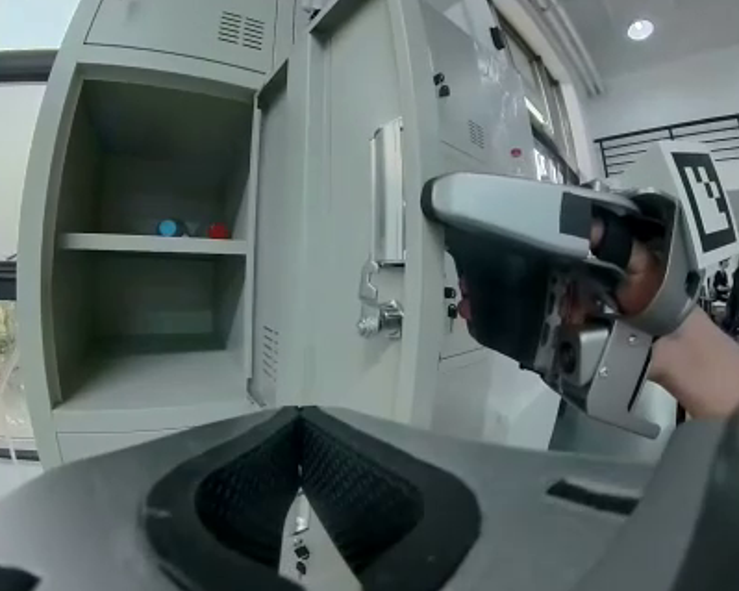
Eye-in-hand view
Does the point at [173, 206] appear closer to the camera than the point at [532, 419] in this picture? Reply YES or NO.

YES.

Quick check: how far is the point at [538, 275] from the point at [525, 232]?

About 2.3 inches, straight-line.

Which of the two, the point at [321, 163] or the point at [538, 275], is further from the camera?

The point at [321, 163], by depth.

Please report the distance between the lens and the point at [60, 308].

8.2 inches, roughly.

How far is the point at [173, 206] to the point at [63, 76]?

roughly 16.6 inches

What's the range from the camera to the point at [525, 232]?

4.7 inches.

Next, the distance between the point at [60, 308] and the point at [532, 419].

They're about 43.9 inches apart.

